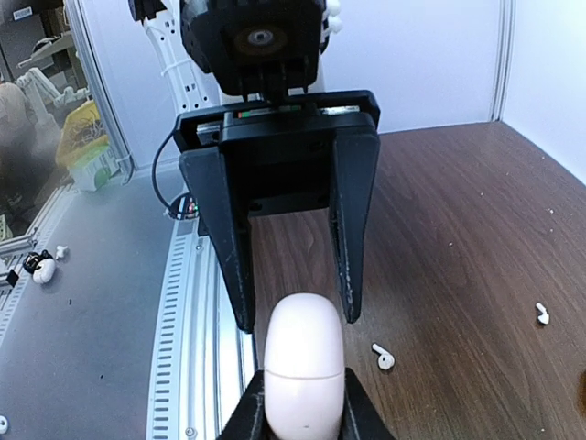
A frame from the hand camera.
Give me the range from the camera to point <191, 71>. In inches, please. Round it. ~16 inches
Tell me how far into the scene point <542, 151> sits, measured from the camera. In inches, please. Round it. ~23 inches
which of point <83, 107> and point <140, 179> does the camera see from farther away point <83, 107>
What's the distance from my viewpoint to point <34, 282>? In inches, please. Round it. ~17 inches
